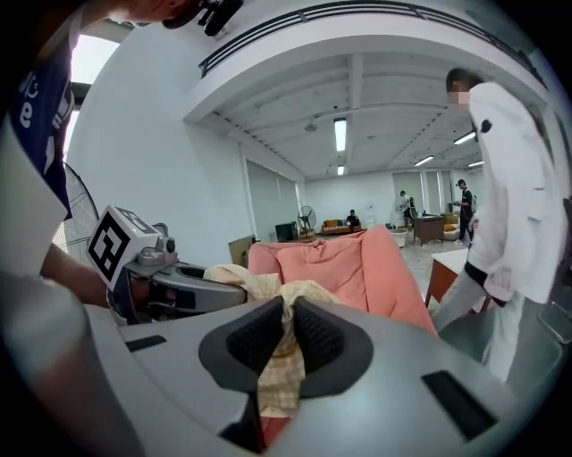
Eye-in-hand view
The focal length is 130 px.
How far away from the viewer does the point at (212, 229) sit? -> Approximately 164.3 cm.
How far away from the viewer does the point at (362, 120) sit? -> Approximately 204.5 cm.
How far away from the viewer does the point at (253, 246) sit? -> Approximately 62.7 cm.
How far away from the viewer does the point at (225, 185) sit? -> Approximately 192.3 cm.
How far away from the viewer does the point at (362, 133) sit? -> Approximately 255.4 cm.
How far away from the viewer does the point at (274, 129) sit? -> Approximately 230.0 cm.
